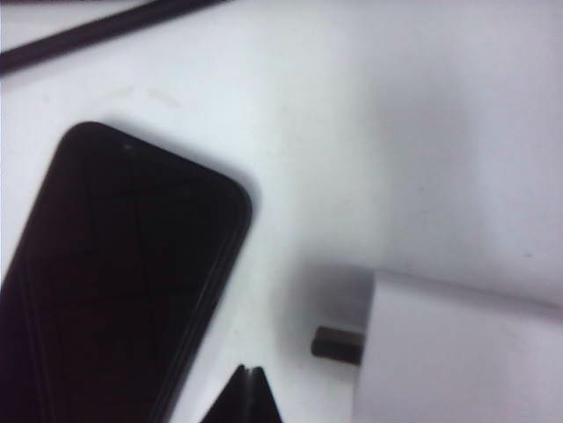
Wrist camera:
Q1. How far are the spot at x=451, y=226 and the black phone at x=123, y=282 from each other?
A1. About 12.4cm

Q2. How far are the spot at x=98, y=157 and the spot at x=343, y=45 from each other?
A2. About 10.4cm

Q3. How far are the spot at x=189, y=283 and the spot at x=406, y=111 from each other?
A3. About 10.3cm

Q4. How far are the spot at x=449, y=234 and the spot at x=24, y=310 from each other?
A4. About 16.8cm

